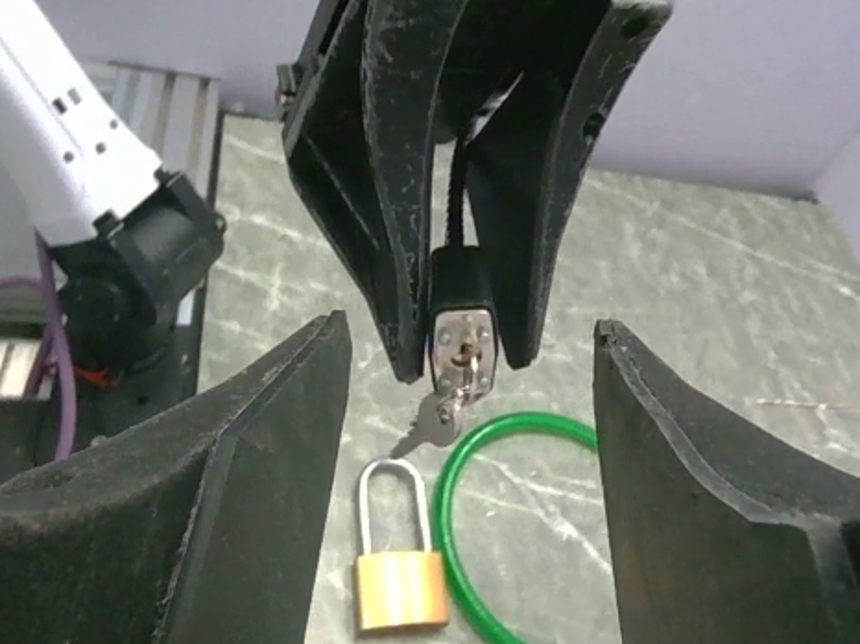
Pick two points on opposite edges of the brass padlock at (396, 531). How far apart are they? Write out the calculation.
Physical size ≈ 11.6 cm
Edges: (391, 459), (404, 628)
Size in the image = √((404 − 391)² + (628 − 459)²) = 169 px
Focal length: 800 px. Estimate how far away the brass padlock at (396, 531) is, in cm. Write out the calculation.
Depth = focal length × physical size / size in the image = 800 × 11.6 / 169 = 54.9 cm
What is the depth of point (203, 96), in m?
0.74
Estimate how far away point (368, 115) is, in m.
0.20
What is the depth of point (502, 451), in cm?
60.6
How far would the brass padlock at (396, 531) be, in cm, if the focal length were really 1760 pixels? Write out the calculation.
Depth = focal length × physical size / size in the image = 1760 × 11.6 / 169 = 120.8 cm
